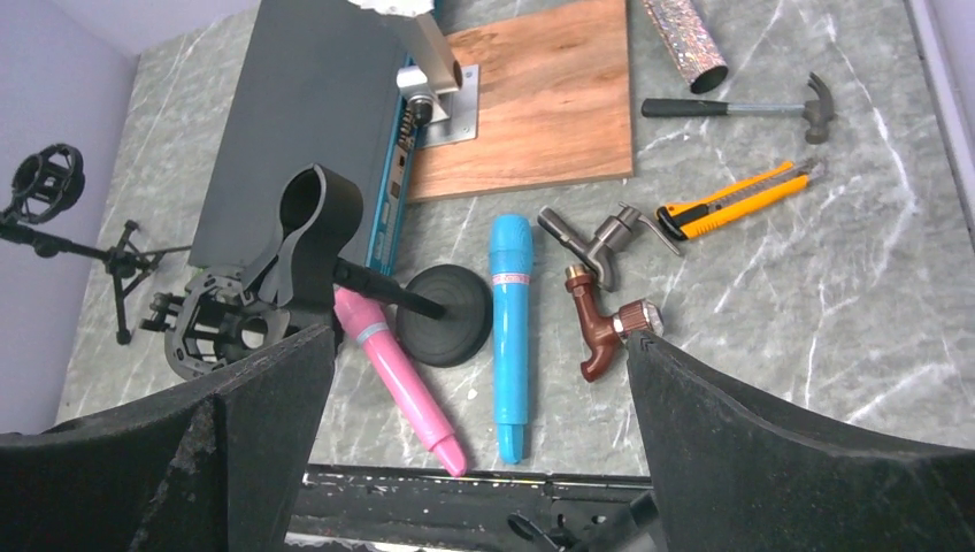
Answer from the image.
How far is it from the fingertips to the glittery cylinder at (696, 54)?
44.1 centimeters
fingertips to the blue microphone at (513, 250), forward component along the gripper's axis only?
24.7 centimeters
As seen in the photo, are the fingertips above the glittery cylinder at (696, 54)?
No
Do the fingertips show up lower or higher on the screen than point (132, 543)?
Higher
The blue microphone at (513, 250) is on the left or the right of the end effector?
Right
